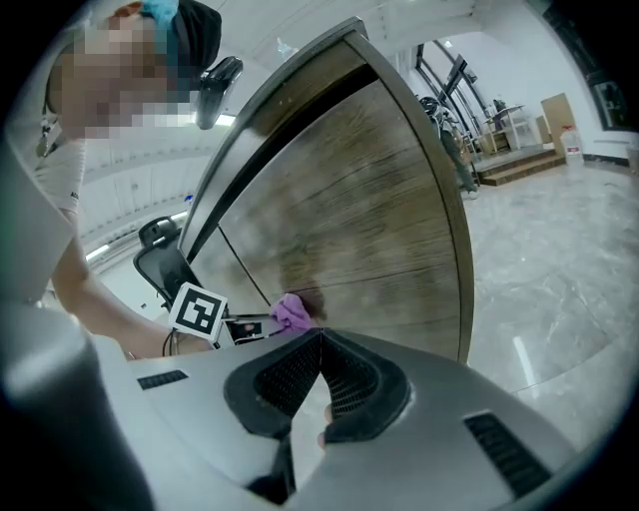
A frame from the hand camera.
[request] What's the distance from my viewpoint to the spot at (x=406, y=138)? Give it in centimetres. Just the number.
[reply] 11.1
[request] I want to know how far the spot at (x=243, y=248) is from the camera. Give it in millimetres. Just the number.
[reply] 292
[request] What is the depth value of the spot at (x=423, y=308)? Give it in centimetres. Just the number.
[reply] 18.5
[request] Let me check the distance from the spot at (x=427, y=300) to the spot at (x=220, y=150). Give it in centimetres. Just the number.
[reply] 38.6
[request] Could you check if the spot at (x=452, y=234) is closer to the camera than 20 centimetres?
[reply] yep
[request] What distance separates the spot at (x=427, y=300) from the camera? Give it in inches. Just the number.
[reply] 7.0
